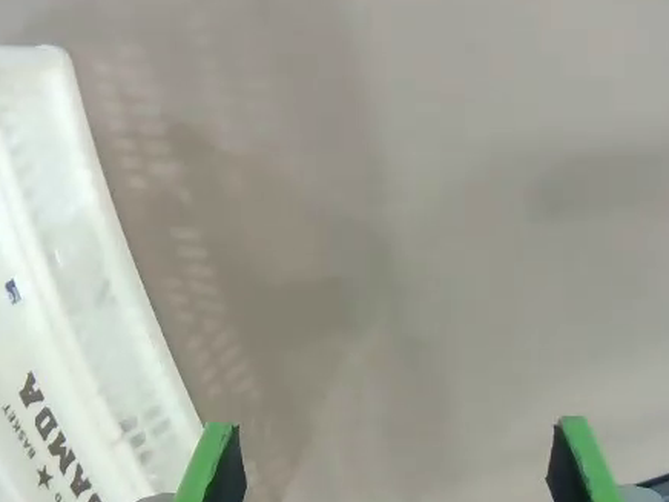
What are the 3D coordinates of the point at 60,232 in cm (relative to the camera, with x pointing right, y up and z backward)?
(-13.5, 1.0, -25.3)

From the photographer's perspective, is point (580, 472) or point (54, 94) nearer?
point (580, 472)

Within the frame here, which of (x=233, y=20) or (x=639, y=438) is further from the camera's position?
(x=639, y=438)

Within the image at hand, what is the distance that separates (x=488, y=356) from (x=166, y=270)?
0.647 feet

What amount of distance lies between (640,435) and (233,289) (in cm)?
28.9

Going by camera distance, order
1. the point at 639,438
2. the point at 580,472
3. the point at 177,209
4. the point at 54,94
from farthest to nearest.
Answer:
1. the point at 639,438
2. the point at 177,209
3. the point at 54,94
4. the point at 580,472

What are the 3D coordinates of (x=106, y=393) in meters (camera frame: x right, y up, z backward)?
(-0.113, -0.068, -0.252)

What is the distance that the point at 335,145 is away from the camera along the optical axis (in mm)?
291

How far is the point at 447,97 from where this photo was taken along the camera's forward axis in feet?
0.92

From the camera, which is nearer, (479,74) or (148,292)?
(479,74)

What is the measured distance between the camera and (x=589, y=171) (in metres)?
0.28

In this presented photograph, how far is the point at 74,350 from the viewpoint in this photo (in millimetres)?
235

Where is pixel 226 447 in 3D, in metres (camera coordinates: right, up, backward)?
(-0.025, -0.045, -0.122)

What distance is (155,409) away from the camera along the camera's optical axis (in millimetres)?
301

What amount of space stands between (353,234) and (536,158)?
0.11m

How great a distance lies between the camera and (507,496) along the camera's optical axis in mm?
349

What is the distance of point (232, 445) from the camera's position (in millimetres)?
126

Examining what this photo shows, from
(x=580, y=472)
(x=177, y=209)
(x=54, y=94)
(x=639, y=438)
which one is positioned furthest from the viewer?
(x=639, y=438)

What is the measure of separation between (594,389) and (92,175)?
1.082ft

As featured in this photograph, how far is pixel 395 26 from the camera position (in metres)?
0.27

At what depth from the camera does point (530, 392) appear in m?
0.32

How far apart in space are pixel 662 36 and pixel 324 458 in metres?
0.33

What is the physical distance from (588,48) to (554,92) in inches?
1.28
